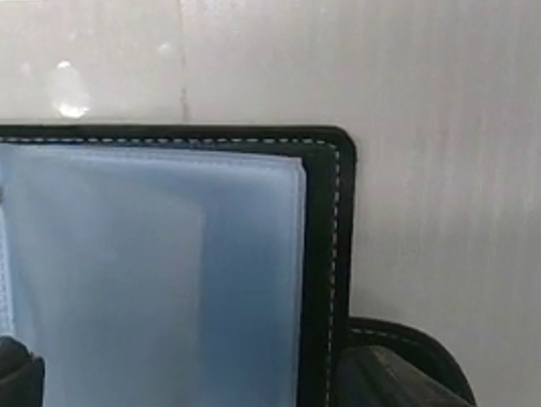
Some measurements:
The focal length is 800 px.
Relative to the camera, point (74, 344) sits at a depth of 6.7 inches.
The estimated depth of point (133, 279) from the camera is 6.5 inches.
The distance between the lens and point (535, 33) is 6.3 inches.
In this image, the depth of point (197, 324) is roughly 6.6 inches.
